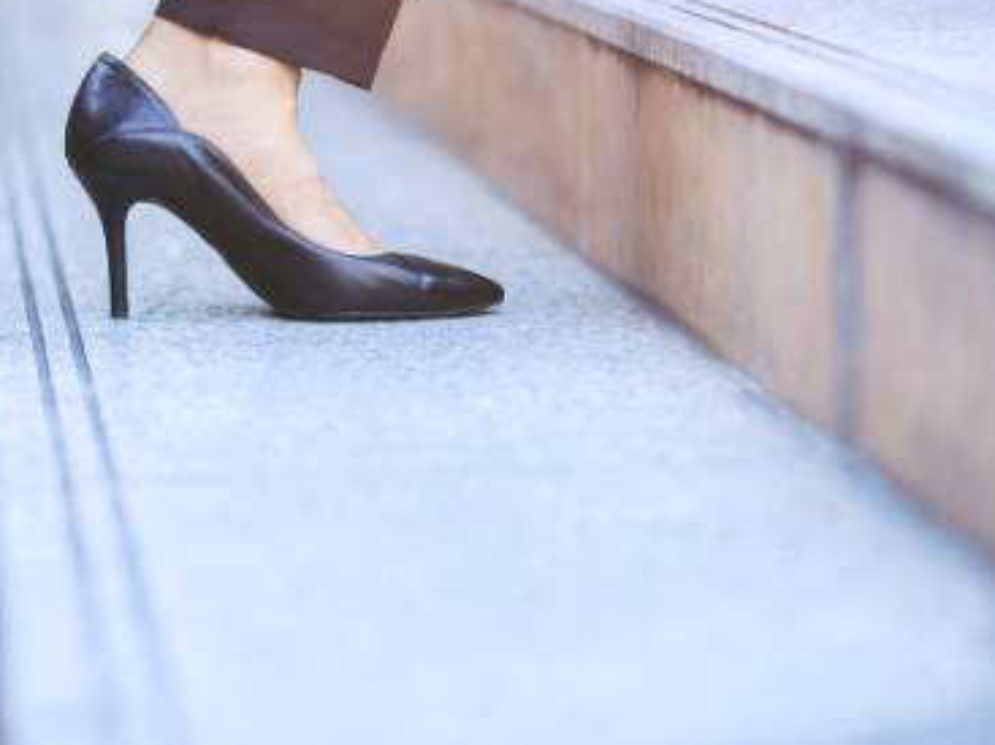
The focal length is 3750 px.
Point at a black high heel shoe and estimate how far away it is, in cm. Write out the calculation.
Position in the image: (239, 215)
Opposite edges: (66, 123), (473, 312)
Apparent span = √((473 − 66)² + (312 − 123)²) = 449 px
Physical span ≈ 22.5 cm
Depth = focal length × physical span ÷ apparent span = 3750 × 22.5 ÷ 449 = 187.9 cm
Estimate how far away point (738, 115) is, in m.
1.78
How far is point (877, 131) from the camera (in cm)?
159.4
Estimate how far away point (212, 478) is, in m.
1.63
